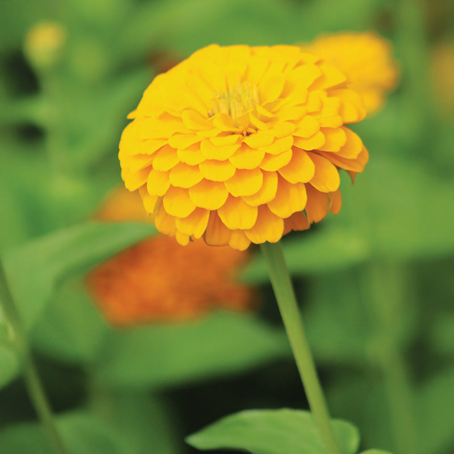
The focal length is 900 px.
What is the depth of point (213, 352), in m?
0.37
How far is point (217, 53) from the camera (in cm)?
25.3
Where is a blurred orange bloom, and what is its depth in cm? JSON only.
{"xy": [163, 275], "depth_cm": 37.9}
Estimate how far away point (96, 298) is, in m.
0.39
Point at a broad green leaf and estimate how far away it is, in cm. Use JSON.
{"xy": [187, 351], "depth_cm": 37.0}
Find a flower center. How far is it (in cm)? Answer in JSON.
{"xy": [236, 103], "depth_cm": 24.3}
